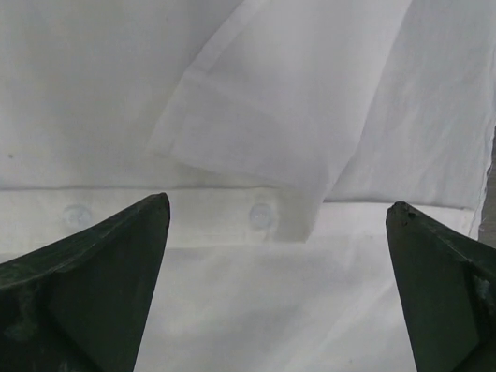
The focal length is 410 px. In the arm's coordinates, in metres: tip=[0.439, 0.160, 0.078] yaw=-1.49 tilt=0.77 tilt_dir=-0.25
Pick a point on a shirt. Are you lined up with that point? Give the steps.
Shirt: at (53, 59)
Where the gripper would land if lowered vertically: (240, 177)
Offset right in the picture ≈ -0.080 m
Offset up in the picture ≈ 0.056 m
Picture right, in the arm's axes = (cos(yaw), sin(yaw)) = (cos(-1.49), sin(-1.49)) = (0.081, -0.997)
Picture up, in the arm's axes = (-sin(yaw), cos(yaw)) = (0.997, 0.081)
Move = offset right · picture right + offset up · picture up = -0.080 · (0.081, -0.997) + 0.056 · (0.997, 0.081) = (0.049, 0.084) m
Goal = tip + move = (0.439, 0.160) + (0.049, 0.084) = (0.488, 0.244) m
Distance to move = √(0.049² + 0.084²) = 0.097 m
Lined up (within 0.02 m)? 0.097 ≥ 0.02, so no
